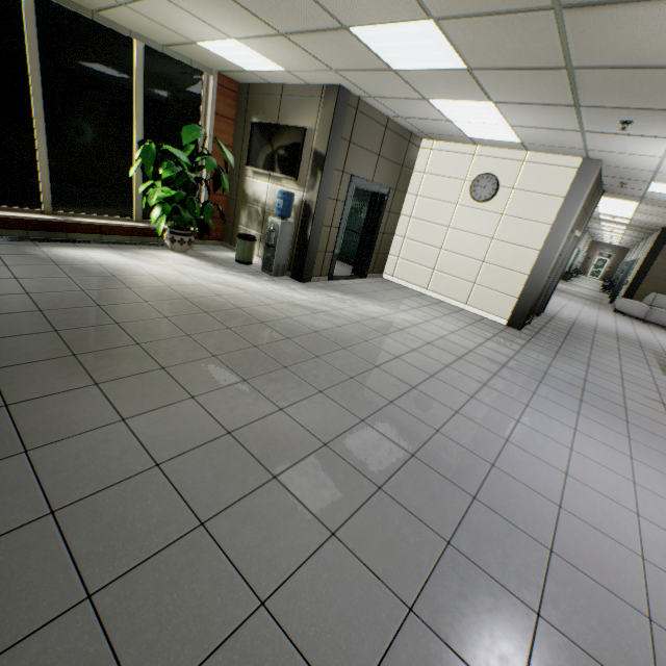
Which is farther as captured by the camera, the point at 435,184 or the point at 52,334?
the point at 435,184

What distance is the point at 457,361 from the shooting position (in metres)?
4.64

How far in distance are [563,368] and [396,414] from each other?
154 inches

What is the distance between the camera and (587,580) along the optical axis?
6.46 ft

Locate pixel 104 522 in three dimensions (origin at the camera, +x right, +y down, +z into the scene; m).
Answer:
(-1.13, 0.94, 1.64)

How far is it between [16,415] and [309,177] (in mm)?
5306

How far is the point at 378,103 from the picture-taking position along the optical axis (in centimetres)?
577

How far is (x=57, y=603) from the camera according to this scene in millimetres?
1328

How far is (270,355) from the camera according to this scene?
3.57 m

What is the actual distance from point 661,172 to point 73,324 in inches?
350

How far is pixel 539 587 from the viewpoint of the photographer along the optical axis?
6.09ft

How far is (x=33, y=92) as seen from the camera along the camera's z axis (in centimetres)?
479

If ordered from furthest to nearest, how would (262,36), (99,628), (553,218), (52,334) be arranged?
(553,218) → (262,36) → (52,334) → (99,628)

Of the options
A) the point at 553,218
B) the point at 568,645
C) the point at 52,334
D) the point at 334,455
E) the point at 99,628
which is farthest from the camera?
the point at 553,218

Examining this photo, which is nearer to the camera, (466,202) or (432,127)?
(432,127)

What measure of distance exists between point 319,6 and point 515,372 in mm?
4869

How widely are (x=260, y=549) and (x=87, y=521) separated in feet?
2.80

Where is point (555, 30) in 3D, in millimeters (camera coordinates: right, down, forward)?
(1784, -2427, 2674)

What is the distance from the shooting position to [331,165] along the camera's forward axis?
584cm

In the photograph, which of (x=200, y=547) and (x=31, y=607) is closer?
(x=31, y=607)

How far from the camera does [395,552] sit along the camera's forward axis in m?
1.85

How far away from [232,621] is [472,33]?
4.55 m

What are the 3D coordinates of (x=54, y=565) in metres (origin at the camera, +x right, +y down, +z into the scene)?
(-1.20, 1.00, 1.44)
